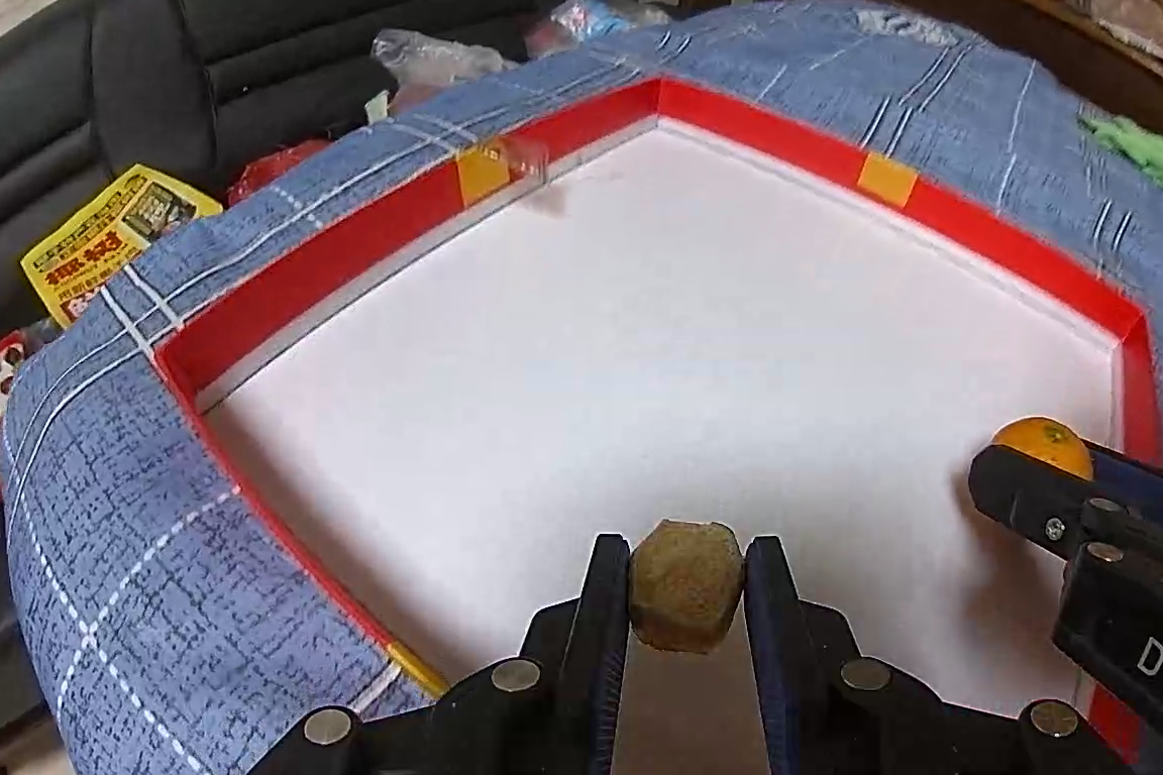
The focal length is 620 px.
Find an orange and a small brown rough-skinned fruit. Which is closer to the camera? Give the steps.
Orange: pixel (1046, 442), depth ≈ 14.4 cm
Small brown rough-skinned fruit: pixel (681, 597), depth ≈ 10.7 cm
Compare the depths: 10.7 < 14.4
Answer: small brown rough-skinned fruit
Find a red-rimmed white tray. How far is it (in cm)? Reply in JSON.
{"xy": [774, 132], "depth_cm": 26.8}
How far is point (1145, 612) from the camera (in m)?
0.07
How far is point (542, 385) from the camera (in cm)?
17.3
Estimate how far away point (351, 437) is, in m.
0.15
